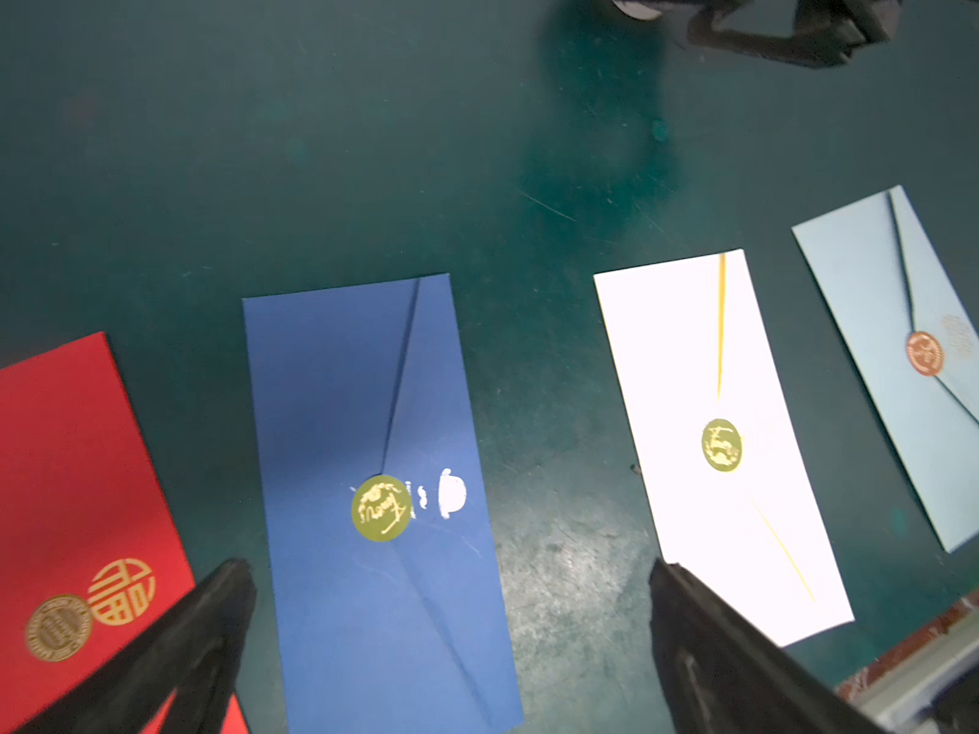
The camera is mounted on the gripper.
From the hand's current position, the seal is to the left.
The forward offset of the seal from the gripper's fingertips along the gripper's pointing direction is 9.0 centimetres.
